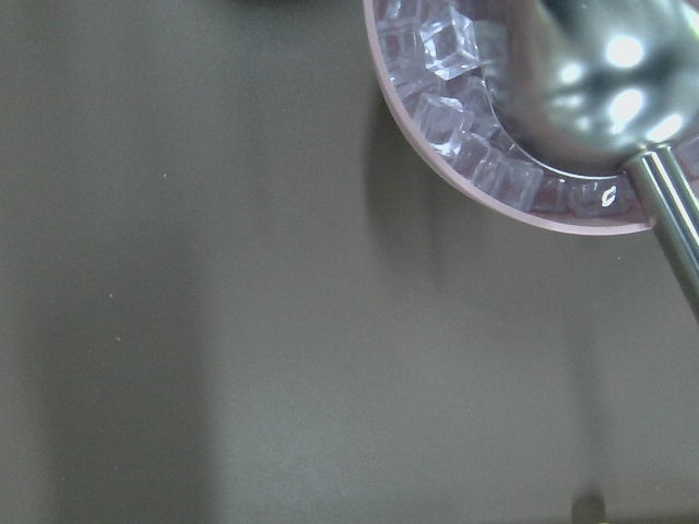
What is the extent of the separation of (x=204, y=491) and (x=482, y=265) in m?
0.21

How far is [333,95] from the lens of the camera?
0.30m

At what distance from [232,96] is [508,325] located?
213 millimetres

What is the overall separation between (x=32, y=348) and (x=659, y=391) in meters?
0.38

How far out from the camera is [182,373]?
0.29 meters

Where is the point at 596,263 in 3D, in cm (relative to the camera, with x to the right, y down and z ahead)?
(15.3, 0.2, 31.3)

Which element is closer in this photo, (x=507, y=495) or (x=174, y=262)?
(x=174, y=262)

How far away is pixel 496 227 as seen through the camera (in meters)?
0.31

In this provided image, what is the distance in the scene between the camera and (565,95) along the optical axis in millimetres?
212

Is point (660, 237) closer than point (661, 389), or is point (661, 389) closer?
point (660, 237)

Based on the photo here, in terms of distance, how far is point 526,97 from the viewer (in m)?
0.22

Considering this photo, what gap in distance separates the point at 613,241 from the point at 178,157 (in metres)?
0.27

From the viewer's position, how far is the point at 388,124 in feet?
0.98

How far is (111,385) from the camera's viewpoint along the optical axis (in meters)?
0.29

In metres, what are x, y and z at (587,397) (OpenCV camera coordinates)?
(0.147, 0.086, 0.315)

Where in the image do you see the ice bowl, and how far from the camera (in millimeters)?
(492,164), 239 millimeters

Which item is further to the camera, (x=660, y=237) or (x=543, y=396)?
(x=543, y=396)

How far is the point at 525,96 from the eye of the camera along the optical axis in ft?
0.73
